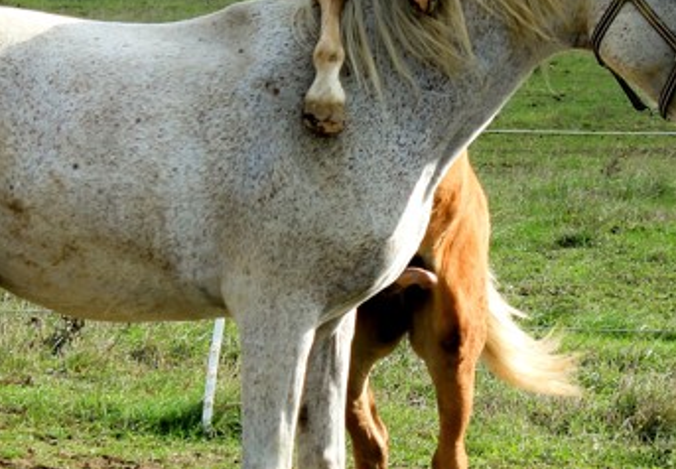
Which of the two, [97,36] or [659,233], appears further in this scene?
[659,233]

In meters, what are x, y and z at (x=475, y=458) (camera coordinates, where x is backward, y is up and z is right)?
(-17.18, -1.06, 0.65)

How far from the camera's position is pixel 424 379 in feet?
65.3

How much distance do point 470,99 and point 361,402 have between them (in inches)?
83.9

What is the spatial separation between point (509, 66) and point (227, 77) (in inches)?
38.8

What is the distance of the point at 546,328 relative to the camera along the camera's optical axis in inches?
905

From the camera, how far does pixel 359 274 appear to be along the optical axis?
37.5 feet

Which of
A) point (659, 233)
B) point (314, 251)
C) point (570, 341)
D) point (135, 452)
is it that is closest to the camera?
point (314, 251)

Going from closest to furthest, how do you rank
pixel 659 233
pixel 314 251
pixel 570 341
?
pixel 314 251
pixel 570 341
pixel 659 233

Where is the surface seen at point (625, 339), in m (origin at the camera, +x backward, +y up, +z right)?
(-22.08, -0.64, 1.75)

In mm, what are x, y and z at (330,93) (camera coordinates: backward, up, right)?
(-11324, 440, -25)

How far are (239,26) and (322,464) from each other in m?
1.54

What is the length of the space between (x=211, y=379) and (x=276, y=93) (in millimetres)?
5953

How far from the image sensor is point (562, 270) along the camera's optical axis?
85.4 feet

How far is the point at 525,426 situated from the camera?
712 inches

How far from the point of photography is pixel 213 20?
485 inches

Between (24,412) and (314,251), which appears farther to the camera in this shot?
(24,412)

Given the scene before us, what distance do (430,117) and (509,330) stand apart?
10.3 feet

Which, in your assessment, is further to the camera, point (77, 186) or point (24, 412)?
point (24, 412)

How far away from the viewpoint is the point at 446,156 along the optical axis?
1192 cm

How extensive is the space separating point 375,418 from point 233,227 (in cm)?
259

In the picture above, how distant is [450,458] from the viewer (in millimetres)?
13092

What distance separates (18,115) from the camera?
457 inches
